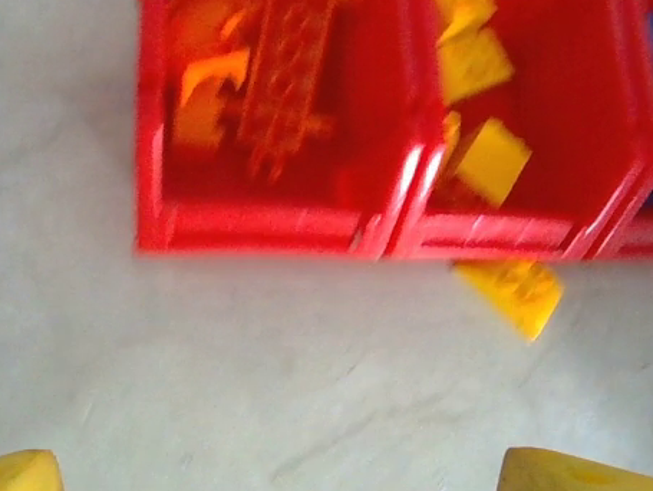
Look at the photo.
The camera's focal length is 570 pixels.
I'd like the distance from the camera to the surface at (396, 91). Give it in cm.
25.9 cm.

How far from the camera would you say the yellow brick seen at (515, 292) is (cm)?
32.1 cm.

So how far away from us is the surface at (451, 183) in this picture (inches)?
12.3 in.

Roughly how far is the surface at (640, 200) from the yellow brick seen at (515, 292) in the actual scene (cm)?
7.6 cm.

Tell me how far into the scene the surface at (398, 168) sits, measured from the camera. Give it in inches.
10.1 in.

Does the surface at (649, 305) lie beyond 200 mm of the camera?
Yes.

